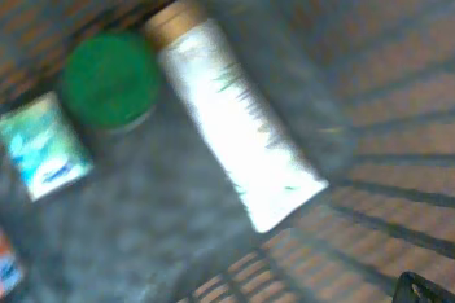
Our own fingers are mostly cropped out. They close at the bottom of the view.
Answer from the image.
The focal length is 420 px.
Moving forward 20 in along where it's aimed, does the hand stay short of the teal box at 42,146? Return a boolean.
false
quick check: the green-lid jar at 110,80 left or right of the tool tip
left
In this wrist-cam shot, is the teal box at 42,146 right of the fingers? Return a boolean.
false
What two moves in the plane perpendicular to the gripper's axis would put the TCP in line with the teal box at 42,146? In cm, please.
left by 12.5 cm, then down by 8.3 cm
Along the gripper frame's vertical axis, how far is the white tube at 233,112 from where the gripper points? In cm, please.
down by 5.4 cm
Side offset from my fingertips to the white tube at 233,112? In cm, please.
right by 3.8 cm
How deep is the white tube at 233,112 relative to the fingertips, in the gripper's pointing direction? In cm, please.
26.3 cm
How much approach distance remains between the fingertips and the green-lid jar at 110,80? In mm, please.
230 mm
